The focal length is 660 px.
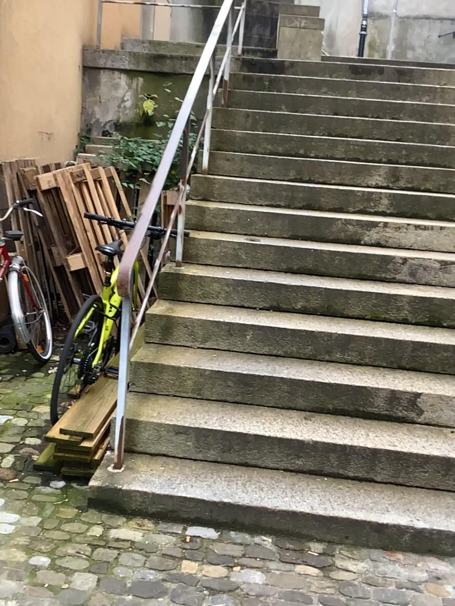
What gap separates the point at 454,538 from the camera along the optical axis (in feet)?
8.46

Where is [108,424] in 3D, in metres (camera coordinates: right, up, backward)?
(-0.52, -0.53, -2.87)

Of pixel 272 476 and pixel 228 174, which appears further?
pixel 228 174

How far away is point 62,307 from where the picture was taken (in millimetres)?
4735

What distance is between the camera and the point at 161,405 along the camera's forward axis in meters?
3.08

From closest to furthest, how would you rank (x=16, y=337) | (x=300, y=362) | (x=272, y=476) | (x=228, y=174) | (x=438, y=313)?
(x=272, y=476), (x=300, y=362), (x=438, y=313), (x=16, y=337), (x=228, y=174)

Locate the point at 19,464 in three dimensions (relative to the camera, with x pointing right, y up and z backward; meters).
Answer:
(-0.94, -0.73, -2.92)

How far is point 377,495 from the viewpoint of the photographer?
274 centimetres

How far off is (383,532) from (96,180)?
9.99 feet

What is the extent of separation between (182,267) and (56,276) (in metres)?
1.25

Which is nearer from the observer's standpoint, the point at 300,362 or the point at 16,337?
the point at 300,362

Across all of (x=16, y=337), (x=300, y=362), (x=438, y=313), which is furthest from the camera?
(x=16, y=337)

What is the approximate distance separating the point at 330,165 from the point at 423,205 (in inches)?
30.7

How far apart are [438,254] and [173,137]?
5.66 feet

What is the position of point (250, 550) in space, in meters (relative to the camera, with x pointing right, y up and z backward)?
(0.09, -0.95, -2.49)

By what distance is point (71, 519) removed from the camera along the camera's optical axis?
8.45 feet

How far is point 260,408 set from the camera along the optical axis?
3111 millimetres

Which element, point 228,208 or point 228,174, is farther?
point 228,174

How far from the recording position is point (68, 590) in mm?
2178

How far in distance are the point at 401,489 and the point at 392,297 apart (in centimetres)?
123

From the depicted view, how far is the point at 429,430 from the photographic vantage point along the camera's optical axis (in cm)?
302

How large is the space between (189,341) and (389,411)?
107 centimetres

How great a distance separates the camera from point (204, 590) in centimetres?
225
